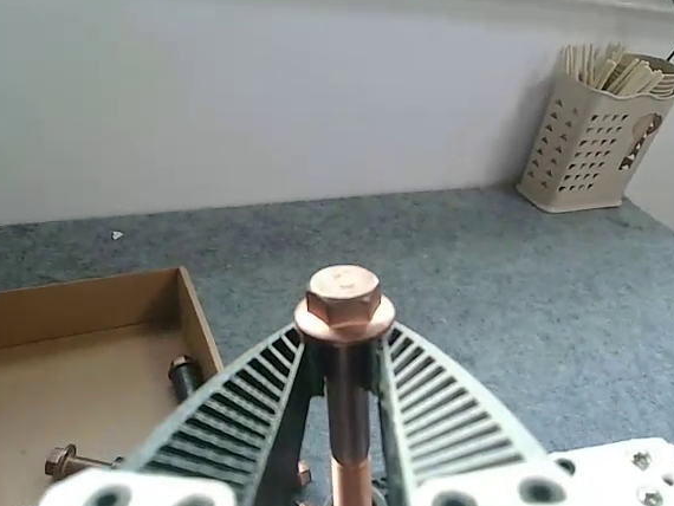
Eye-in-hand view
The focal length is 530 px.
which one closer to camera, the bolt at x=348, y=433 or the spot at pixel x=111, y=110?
The bolt at x=348, y=433 is nearer.
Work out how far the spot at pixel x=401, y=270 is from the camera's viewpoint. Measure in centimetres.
Approximately 52 cm.
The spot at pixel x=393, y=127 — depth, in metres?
I'd estimate 0.57 m.
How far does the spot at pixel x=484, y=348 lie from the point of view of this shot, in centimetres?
I'd estimate 45 cm.
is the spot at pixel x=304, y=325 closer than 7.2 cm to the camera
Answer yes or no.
No.
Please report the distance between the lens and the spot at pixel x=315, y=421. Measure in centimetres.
Approximately 36 cm.
